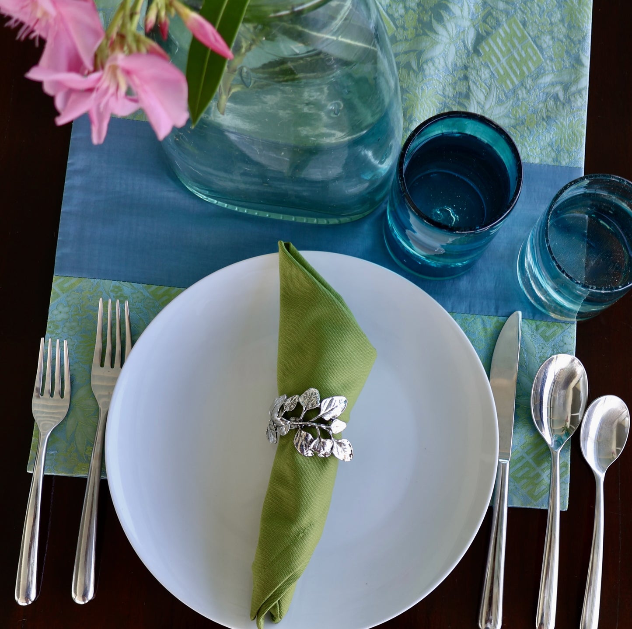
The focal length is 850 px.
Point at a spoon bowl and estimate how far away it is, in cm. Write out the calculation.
Position in the image: (559, 398)
Edge pixels: (552, 449), (565, 354)
Span in the image = √((565 − 552)² + (449 − 354)²) = 96 px
Physical span ≈ 6.7 cm
Depth = focal length × physical span / span in the image = 850 × 6.7 / 96 = 59.3 cm
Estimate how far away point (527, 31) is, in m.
0.627
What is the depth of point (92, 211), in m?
0.606
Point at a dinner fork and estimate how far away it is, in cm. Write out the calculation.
Position in the image: (95, 468)
Edge pixels: (79, 602), (117, 302)
Span in the image = √((117 − 79)² + (602 − 302)²) = 302 px
Physical span ≈ 20.6 cm
Depth = focal length × physical span / span in the image = 850 × 20.6 / 302 = 58.0 cm
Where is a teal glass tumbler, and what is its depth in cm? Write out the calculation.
Position in the image: (451, 193)
Edge pixels: (416, 273), (484, 117)
Span in the image = √((484 − 416)² + (273 − 117)²) = 170 px
Physical span ≈ 11.2 cm
Depth = focal length × physical span / span in the image = 850 × 11.2 / 170 = 56.0 cm
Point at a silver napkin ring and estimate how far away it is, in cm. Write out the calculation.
Position in the image: (313, 422)
Edge pixels: (270, 407), (353, 448)
Span in the image = √((353 − 270)² + (448 − 407)²) = 93 px
Physical span ≈ 5.7 cm
Depth = focal length × physical span / span in the image = 850 × 5.7 / 93 = 52.1 cm
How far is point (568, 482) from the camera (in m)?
0.600
